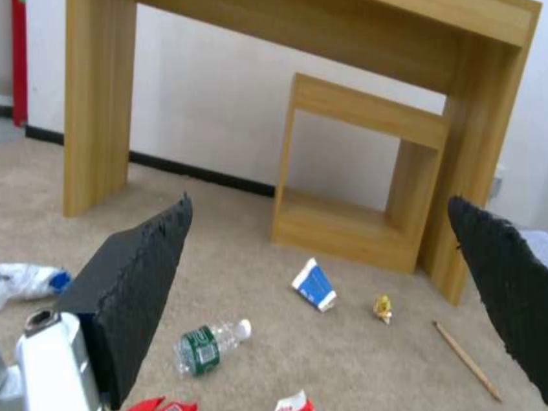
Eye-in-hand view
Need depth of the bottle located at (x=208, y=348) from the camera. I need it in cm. 62.9
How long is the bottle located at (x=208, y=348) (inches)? 6.6
